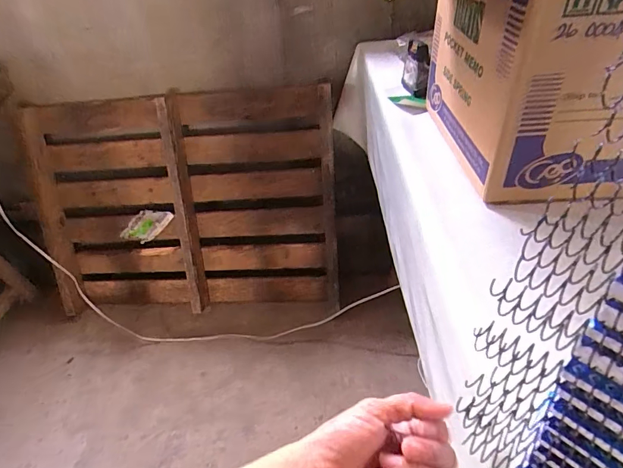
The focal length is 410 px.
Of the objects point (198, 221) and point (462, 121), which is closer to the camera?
point (462, 121)

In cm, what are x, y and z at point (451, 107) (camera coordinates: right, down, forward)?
(19.6, -17.8, 59.0)

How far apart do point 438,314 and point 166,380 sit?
3.090ft

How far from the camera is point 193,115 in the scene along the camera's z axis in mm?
1217

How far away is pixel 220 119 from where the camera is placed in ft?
4.064

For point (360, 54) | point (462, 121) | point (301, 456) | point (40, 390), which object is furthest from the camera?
point (40, 390)

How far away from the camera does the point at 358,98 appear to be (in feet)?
3.929

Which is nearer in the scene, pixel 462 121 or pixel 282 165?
pixel 462 121

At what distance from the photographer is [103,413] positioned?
1.140m

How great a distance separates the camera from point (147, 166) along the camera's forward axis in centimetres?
131.8

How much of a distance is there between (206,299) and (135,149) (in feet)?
1.847

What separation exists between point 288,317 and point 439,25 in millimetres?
996

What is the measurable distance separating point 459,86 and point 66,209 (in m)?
1.302

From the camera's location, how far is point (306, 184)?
4.236 feet

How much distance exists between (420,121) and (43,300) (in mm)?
1407

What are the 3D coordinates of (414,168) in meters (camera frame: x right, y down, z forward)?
(0.176, -0.114, 0.723)

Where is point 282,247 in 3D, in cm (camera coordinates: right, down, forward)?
(-9.7, 4.7, 139.8)

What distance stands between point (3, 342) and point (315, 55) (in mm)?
1405

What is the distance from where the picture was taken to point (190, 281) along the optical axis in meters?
1.441

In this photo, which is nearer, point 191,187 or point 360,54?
point 360,54

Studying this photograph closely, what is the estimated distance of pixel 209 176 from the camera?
1317 mm

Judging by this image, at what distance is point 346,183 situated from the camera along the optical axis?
4.533 feet

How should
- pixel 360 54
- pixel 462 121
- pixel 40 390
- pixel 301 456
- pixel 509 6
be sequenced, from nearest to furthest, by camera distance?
pixel 301 456 < pixel 509 6 < pixel 462 121 < pixel 360 54 < pixel 40 390
